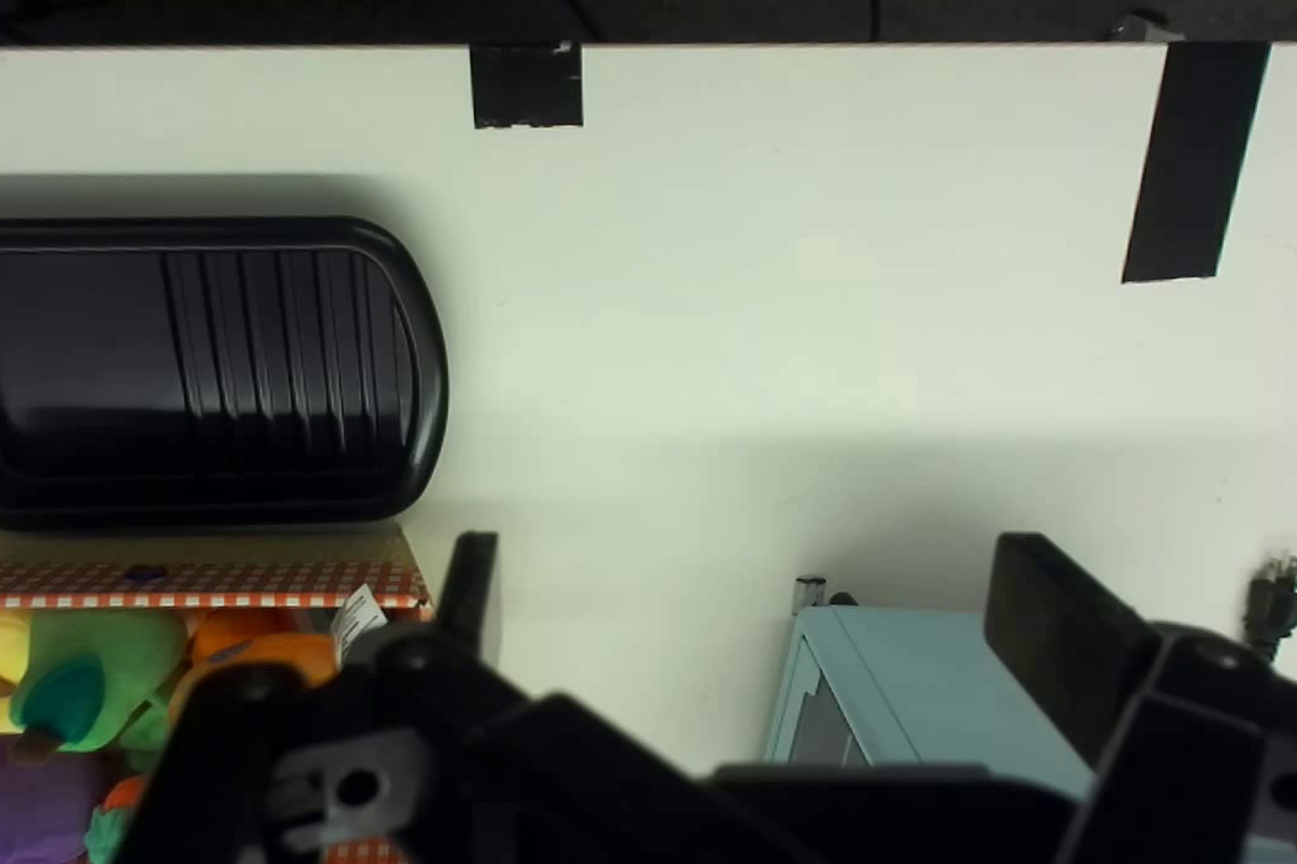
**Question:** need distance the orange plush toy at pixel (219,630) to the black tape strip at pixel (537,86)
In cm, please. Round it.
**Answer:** 30 cm

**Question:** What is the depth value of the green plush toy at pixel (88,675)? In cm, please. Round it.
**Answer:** 39 cm

